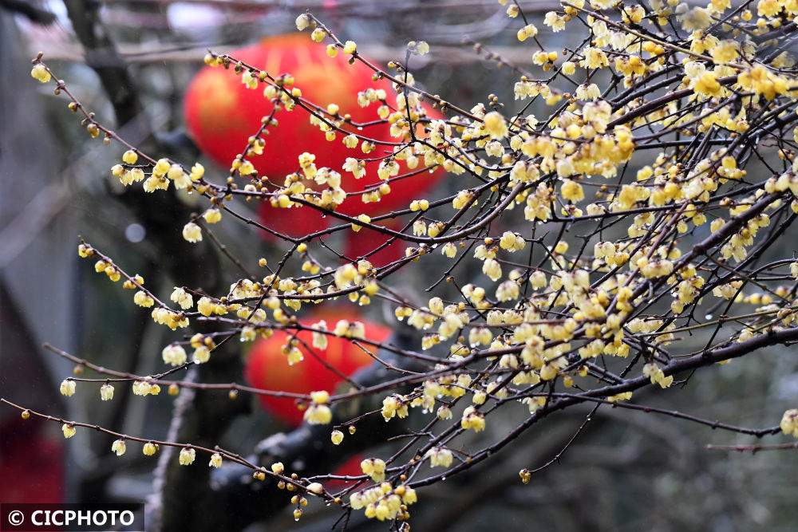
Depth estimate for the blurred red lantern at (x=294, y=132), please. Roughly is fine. The depth is 1.5 m.
